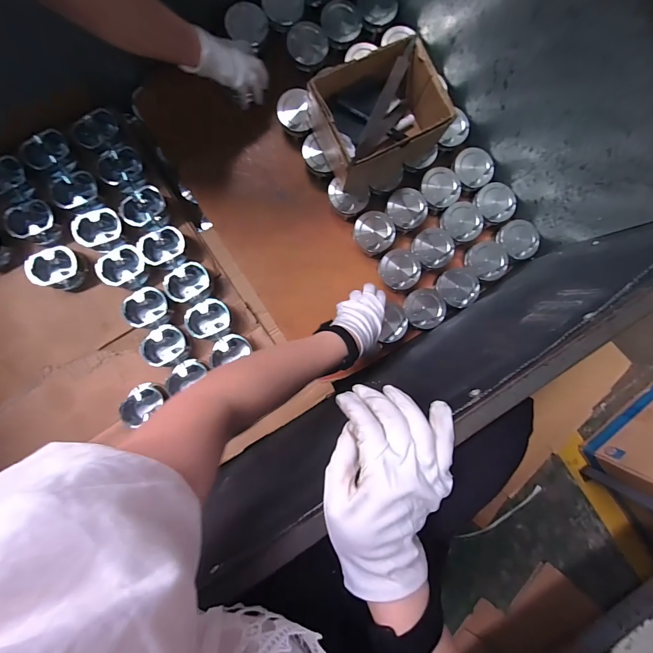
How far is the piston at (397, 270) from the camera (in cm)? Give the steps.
Opposite edges: (377, 269), (421, 269)
True size ≈ 8.4 cm
Size in the image = 421 − 377 = 44 px
Focal length ≈ 330 px
Depth = focal length × true size ÷ size in the image = 330 × 8.4 ÷ 44 = 63.0 cm
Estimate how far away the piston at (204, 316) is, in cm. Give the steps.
Opposite edges: (183, 318), (231, 318)
True size ≈ 8.7 cm
Size in the image = 231 − 183 = 48 px
Depth = focal length × true size ÷ size in the image = 330 × 8.7 ÷ 48 = 59.8 cm
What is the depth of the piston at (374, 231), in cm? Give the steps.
Opposite edges: (374, 210), (374, 256)
True size ≈ 8.5 cm
Size in the image = 256 − 210 = 46 px
Depth = focal length × true size ÷ size in the image = 330 × 8.5 ÷ 46 = 61.0 cm
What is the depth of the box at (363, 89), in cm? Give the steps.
Opposite edges: (319, 146), (445, 89)
True size ≈ 23.5 cm
Size in the image = √((445 − 319)² + (146 − 89)²) = 138 px
Depth = focal length × true size ÷ size in the image = 330 × 23.5 ÷ 138 = 56.2 cm
